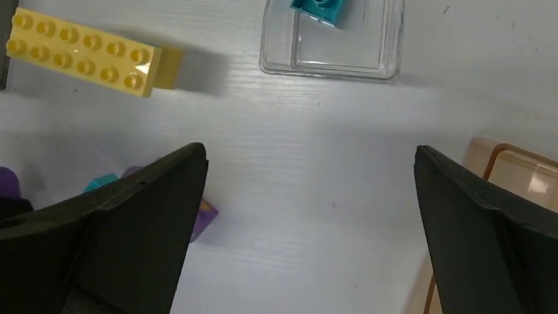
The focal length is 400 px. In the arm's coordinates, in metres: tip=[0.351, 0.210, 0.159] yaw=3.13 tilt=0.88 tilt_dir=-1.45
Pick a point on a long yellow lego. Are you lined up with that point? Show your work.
Long yellow lego: at (86, 50)
Where the gripper would land if it went straight down: (346, 128)
Offset right in the image ≈ -0.152 m
Offset up in the image ≈ 0.050 m
Image right, in the arm's axes = (cos(yaw), sin(yaw)) = (cos(3.13), sin(3.13)) = (-1.000, 0.012)
Image up, in the arm's axes = (-sin(yaw), cos(yaw)) = (-0.012, -1.000)
Move = offset right * image right + offset up * image up = -0.152 * (-1.000, 0.012) + 0.050 * (-0.012, -1.000) = (0.151, -0.052) m
New position = tip + move = (0.351, 0.210) + (0.151, -0.052) = (0.502, 0.158) m
Length of the move = sqrt(0.151^2 + (-0.052)^2) = 0.160 m
Lined up (within 0.02 m)? 0.160 >= 0.02, so no
